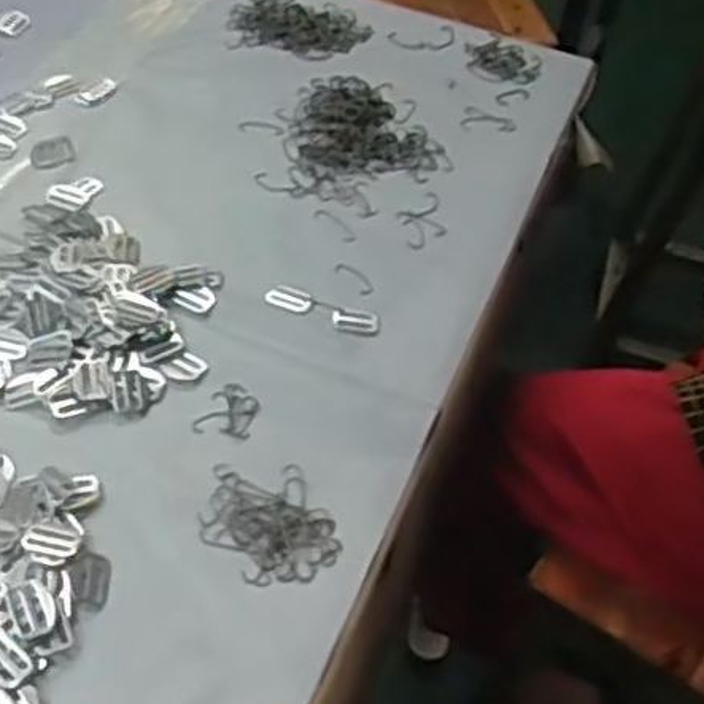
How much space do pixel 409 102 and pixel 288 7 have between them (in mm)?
179

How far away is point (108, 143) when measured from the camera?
83.9cm

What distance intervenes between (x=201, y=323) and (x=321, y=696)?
280mm

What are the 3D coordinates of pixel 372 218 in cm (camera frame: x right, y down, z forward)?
(1.5, -10.5, 80.1)

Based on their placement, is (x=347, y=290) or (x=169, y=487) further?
(x=347, y=290)

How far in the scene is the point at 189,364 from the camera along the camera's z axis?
2.228 ft

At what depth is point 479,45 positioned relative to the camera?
968mm

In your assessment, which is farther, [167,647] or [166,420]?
[166,420]

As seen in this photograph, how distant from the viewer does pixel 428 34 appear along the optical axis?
3.228 feet

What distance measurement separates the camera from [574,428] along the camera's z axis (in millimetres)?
789

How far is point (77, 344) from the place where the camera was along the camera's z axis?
666 mm

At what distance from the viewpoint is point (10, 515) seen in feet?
1.899

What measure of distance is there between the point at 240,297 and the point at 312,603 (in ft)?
0.818

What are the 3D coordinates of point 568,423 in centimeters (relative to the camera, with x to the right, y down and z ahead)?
(16.5, 5.6, 79.2)

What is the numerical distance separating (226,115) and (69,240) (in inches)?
8.37

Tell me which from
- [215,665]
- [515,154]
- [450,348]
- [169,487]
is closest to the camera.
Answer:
[215,665]

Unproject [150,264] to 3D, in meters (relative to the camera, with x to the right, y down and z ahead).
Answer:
(-0.153, -0.066, 0.752)

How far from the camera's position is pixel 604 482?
78.0 centimetres

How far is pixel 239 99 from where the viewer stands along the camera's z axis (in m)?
0.893

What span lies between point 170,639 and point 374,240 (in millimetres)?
360

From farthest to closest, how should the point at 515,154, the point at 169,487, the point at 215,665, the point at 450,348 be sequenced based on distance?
the point at 515,154, the point at 450,348, the point at 169,487, the point at 215,665

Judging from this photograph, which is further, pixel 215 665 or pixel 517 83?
pixel 517 83

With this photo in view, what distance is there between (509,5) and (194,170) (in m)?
0.745
